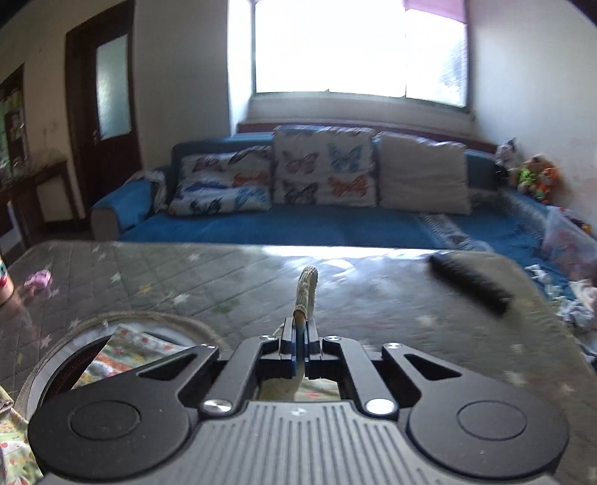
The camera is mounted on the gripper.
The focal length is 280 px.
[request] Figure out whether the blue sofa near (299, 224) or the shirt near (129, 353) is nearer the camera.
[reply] Looks like the shirt.
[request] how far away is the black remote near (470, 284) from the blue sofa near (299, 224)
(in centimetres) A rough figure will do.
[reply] Looks like 105 centimetres.
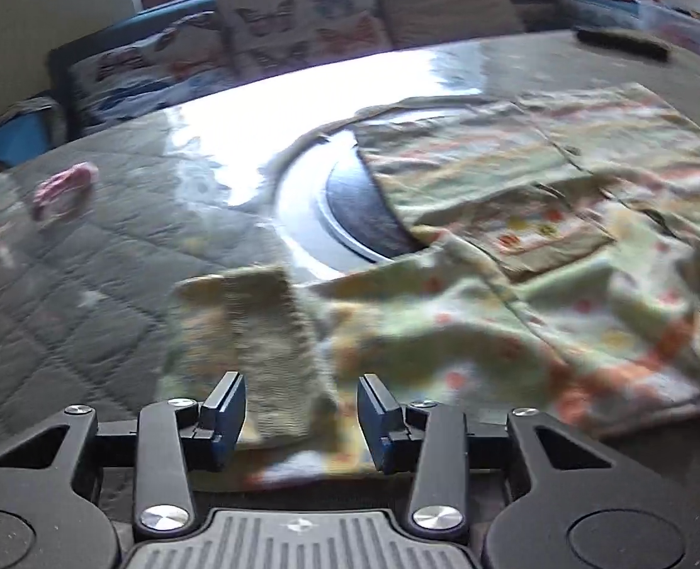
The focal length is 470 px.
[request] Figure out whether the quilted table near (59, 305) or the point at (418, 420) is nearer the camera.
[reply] Looks like the point at (418, 420).
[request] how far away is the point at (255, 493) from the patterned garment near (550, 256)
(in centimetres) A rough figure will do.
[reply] Looks like 20 centimetres.
